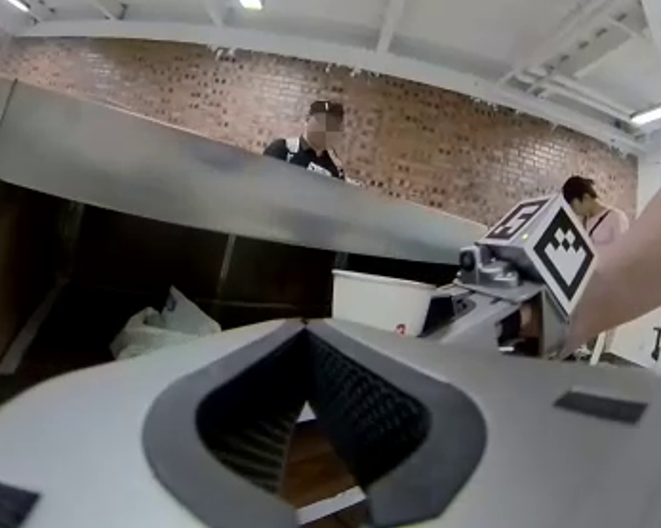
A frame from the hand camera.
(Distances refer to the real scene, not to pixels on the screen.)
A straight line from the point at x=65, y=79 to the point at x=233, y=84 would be 1.898 m long.
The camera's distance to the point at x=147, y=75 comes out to 1.878 m.
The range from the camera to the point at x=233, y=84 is 2.017 m.
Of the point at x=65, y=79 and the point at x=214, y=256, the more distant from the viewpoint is the point at x=65, y=79.
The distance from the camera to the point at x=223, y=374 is 0.077 m.
